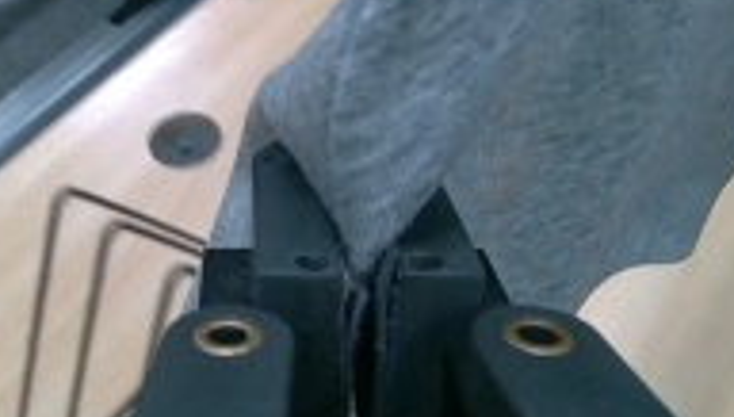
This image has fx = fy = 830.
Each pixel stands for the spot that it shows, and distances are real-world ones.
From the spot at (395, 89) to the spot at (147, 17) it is 153 cm.
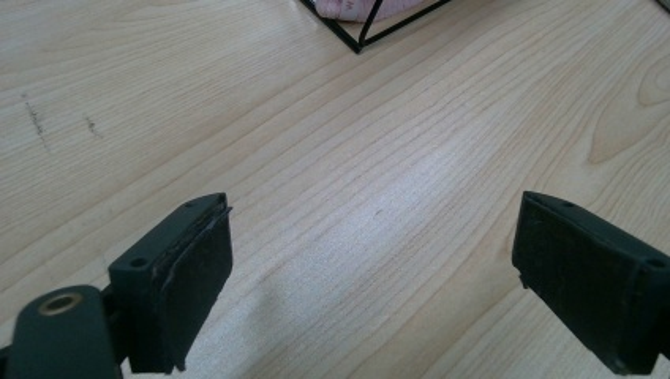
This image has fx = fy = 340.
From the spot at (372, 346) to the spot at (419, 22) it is 18 cm.
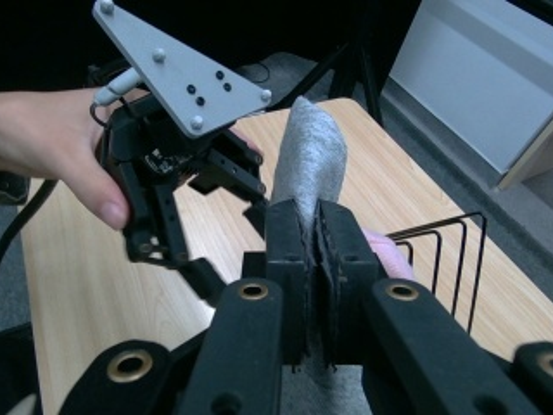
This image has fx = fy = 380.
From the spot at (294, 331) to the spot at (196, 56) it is 16 cm.
